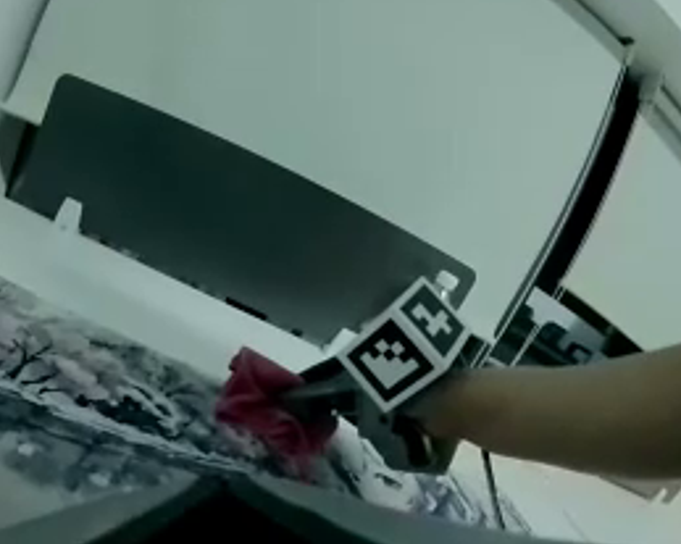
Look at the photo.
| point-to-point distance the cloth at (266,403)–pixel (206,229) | 0.343 m |
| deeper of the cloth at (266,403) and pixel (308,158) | pixel (308,158) |
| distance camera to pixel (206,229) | 0.629 m |
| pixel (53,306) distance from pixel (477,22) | 0.989 m |
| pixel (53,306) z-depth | 0.364 m |
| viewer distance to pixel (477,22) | 0.836 m |
